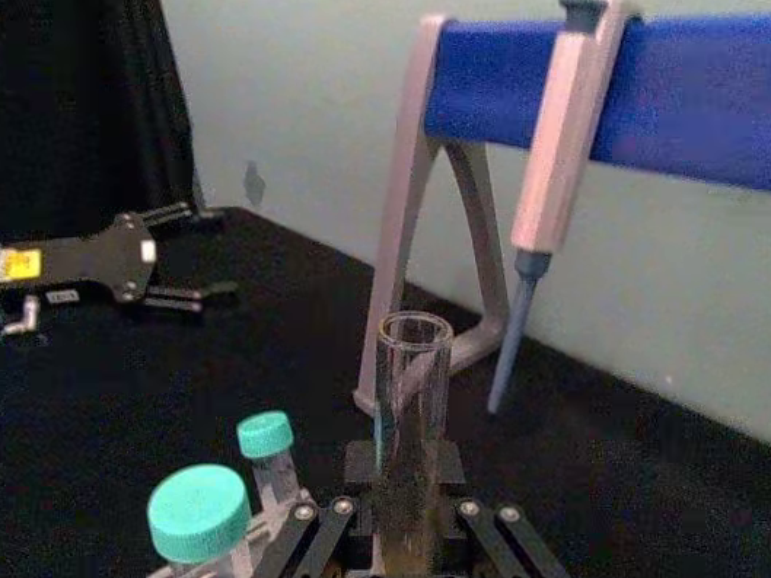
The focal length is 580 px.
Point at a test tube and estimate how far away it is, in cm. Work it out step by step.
Pixel: (405, 469)
Opposite edges: (375, 442), (437, 444)
Size in the image = √((437 - 375)² + (444 - 442)²) = 62 px
True size ≈ 1.5 cm
Depth = focal length × true size / size in the image = 580 × 1.5 / 62 = 14.0 cm
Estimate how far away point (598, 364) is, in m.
0.476
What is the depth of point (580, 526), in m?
0.331
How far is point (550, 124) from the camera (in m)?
0.266
